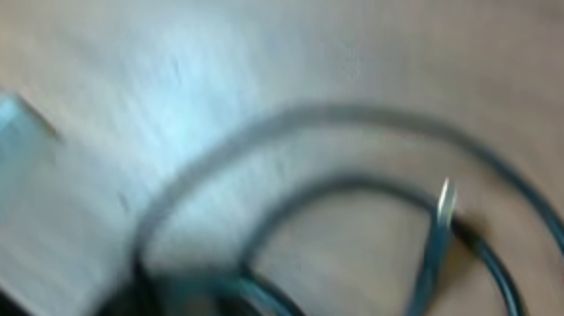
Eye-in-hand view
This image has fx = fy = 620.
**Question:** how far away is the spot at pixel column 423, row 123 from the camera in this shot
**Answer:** 0.288 meters

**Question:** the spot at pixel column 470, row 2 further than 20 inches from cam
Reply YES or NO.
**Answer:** NO

